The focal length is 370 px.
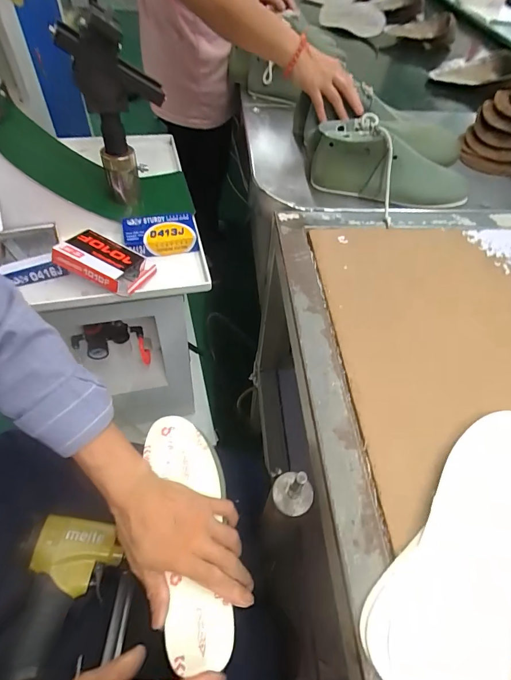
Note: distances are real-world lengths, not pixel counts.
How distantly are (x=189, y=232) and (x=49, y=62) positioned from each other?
1.024 meters

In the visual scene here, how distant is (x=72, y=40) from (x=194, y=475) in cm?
58.4

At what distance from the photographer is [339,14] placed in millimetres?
1079

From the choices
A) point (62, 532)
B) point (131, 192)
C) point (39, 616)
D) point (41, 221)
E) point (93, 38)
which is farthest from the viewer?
point (131, 192)

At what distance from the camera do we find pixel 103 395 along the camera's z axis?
386mm

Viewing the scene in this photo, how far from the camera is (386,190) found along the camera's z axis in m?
0.588

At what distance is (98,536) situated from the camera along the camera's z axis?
1.388 ft

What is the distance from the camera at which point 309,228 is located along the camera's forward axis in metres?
0.545

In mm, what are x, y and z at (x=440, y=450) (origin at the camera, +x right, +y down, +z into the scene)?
(170, 102, 343)

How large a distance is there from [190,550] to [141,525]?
0.181 feet

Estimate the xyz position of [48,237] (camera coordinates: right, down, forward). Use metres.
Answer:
(-0.358, -0.178, 0.646)

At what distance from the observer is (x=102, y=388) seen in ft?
1.271

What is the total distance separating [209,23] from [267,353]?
61.1cm

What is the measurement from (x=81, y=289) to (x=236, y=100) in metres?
0.618

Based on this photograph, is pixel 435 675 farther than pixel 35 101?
No

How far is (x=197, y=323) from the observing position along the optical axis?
1.198 meters

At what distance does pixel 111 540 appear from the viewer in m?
0.429

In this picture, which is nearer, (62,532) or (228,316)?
(62,532)

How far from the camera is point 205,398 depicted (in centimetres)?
100.0

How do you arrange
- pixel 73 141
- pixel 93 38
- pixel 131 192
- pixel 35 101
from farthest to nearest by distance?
1. pixel 35 101
2. pixel 73 141
3. pixel 131 192
4. pixel 93 38

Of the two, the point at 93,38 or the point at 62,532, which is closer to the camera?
the point at 62,532

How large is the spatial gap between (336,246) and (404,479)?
32.3 centimetres

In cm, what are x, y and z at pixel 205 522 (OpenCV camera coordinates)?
(-5.3, 19.3, 39.5)
